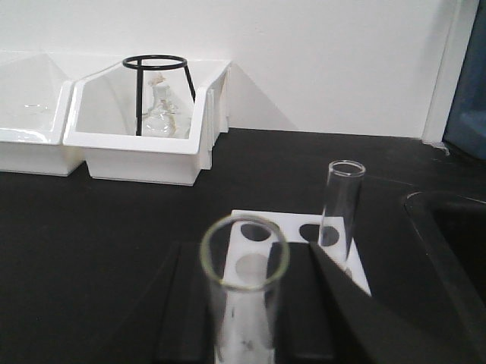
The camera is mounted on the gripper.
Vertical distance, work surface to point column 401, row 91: 71 mm.
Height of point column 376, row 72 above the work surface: 98 mm.
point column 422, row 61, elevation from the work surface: 118 mm.
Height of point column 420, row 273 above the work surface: 0 mm.
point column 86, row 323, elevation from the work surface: 0 mm.
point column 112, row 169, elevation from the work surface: 16 mm.
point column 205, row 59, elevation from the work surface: 107 mm.
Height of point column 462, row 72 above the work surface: 107 mm.
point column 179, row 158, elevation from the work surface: 39 mm.
